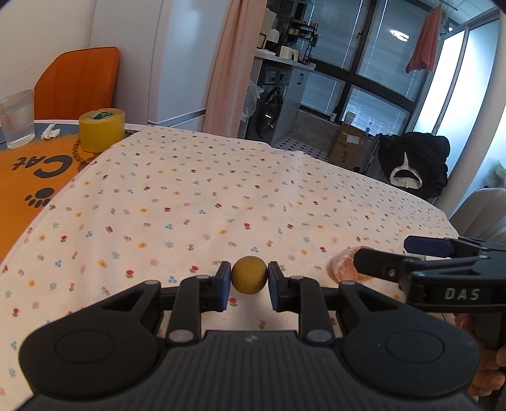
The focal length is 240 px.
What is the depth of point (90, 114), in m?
0.29
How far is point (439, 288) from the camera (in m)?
0.08
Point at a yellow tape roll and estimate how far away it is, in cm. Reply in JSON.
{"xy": [100, 129], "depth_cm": 28.2}
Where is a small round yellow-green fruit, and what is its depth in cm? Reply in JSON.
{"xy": [249, 275], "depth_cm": 13.8}
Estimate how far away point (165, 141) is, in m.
0.35
